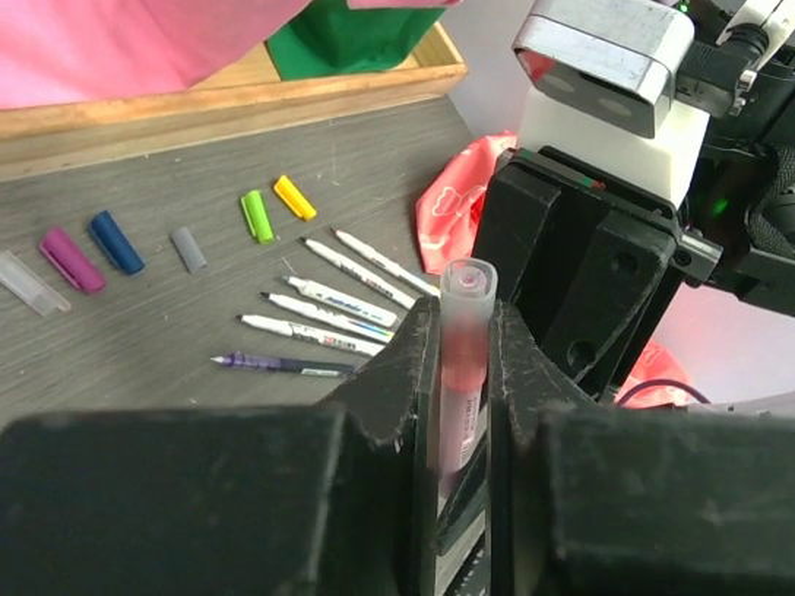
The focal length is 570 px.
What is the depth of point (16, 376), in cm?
28.9
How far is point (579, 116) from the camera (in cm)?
18.0
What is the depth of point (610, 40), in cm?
14.2
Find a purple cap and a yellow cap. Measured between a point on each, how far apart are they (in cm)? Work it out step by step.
Purple cap: pixel (56, 246), depth ≈ 32.1 cm
Yellow cap: pixel (284, 187), depth ≈ 46.6 cm
Gap in the image plane ≈ 9.6 cm
Depth gap = 46.6 − 32.1 = 14.5 cm
Total distance = √(gap in the image plane² + depth gap²) = √(9.6² + 14.5²) = 17.4 cm
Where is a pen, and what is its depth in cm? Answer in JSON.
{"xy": [358, 246], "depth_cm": 50.2}
